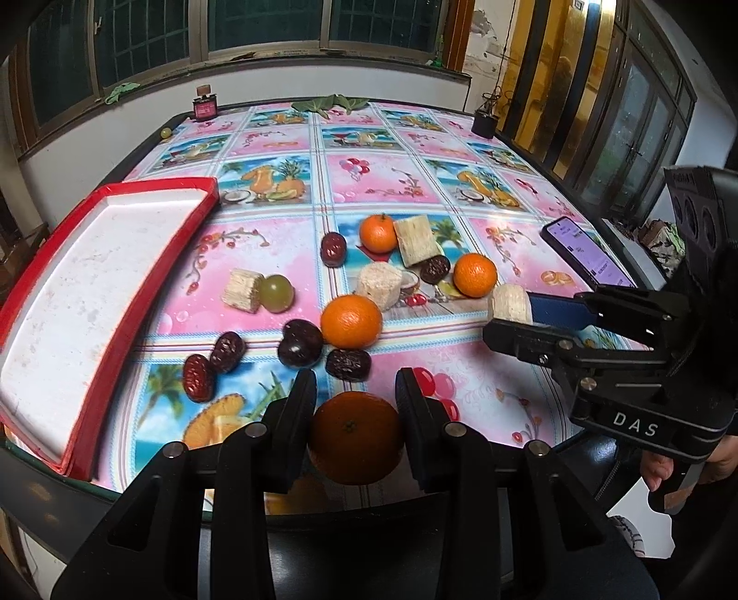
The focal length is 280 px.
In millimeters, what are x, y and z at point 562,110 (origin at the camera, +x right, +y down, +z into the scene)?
(1072, -992, 912)

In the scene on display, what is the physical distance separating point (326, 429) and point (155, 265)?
0.173 meters

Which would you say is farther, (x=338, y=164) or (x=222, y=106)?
(x=222, y=106)

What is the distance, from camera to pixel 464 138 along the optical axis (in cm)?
50.8

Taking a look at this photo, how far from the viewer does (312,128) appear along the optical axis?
444mm

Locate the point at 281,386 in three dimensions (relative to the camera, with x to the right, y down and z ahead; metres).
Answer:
(-0.043, 0.050, 0.160)

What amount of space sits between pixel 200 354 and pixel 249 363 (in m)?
0.032

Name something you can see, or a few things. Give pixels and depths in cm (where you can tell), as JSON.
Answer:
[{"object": "dark plum", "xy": [300, 343], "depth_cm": 15.6}, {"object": "red-rimmed white tray", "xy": [92, 295]}, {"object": "gold-framed doors", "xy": [576, 93]}, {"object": "green grape", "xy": [276, 293], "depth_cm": 17.9}]

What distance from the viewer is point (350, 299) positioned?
16.4 cm

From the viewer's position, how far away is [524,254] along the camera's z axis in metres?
0.267

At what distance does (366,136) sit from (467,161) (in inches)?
6.93

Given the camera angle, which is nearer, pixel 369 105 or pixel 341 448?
pixel 341 448

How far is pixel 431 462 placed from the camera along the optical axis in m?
0.069

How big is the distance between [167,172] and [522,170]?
62.2 cm

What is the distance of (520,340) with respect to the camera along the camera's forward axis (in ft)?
0.404

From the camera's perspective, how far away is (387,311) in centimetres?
20.2

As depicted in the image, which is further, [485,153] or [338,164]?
[485,153]

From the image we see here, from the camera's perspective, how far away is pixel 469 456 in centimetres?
6.5
